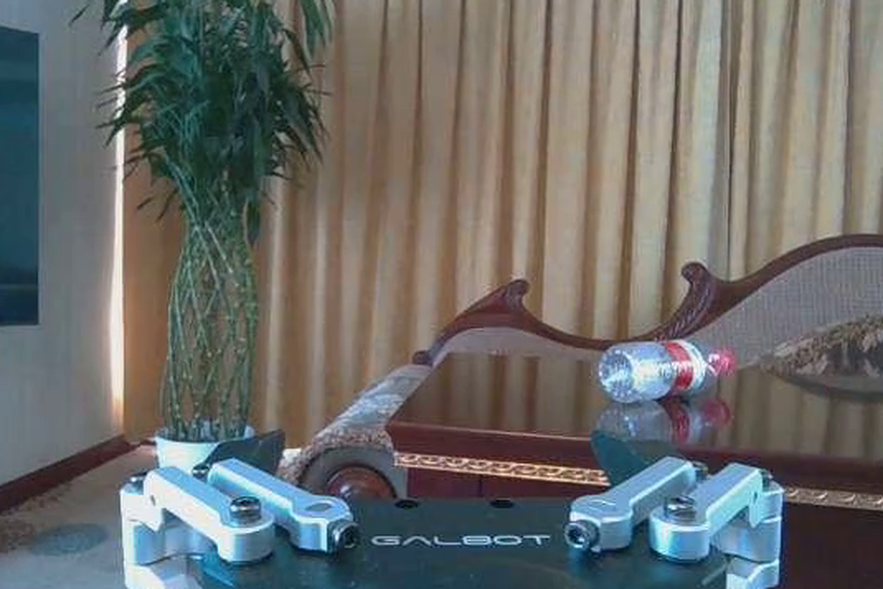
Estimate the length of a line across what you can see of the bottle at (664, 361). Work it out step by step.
True size ≈ 6.1 cm
Opposite edges: (663, 342), (668, 397)
Apparent size = √((668 - 663)² + (397 - 342)²) = 55 px
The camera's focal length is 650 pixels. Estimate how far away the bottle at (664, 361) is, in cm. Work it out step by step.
Depth = focal length · true size / apparent size = 650 · 6.1 / 55 = 72.1 cm
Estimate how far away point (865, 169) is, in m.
2.465
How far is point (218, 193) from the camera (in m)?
2.153
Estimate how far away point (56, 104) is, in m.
2.508
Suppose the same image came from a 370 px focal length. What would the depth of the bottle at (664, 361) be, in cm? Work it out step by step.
Depth = focal length · true size / apparent size = 370 · 6.1 / 55 = 41.0 cm
